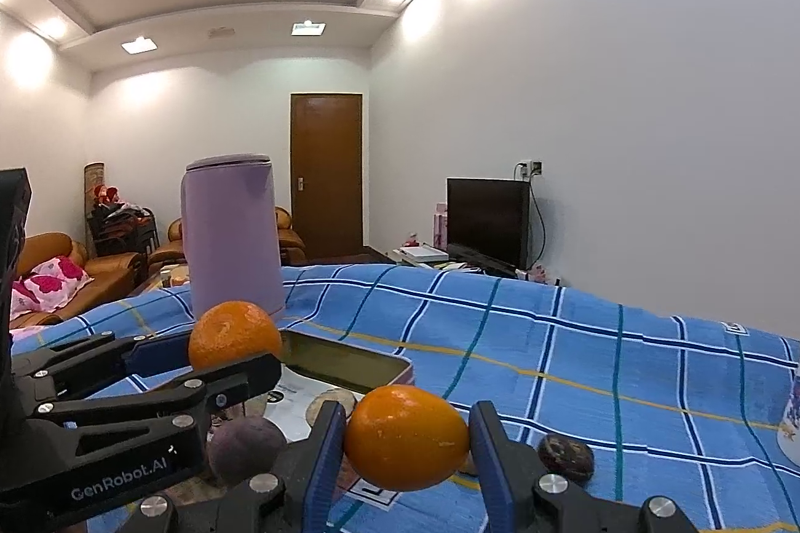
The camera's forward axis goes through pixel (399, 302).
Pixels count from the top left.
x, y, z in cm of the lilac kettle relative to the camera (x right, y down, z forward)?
-21.3, -14.4, 40.6
